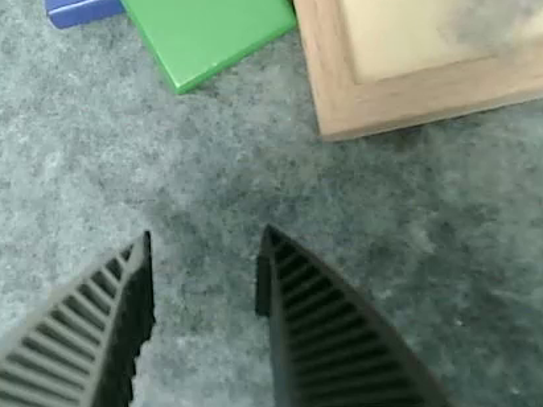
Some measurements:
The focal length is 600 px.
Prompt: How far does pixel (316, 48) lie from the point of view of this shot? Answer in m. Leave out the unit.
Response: 0.138

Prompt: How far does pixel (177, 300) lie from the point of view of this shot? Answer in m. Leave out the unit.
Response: 0.146

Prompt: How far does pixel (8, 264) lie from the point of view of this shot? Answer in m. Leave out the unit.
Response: 0.154

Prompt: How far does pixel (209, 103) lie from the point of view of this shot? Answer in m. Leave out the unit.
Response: 0.149

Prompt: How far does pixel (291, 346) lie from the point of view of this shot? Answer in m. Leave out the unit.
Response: 0.096

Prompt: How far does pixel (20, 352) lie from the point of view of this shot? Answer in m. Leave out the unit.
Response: 0.090

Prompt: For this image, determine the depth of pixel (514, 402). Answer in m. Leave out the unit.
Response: 0.133

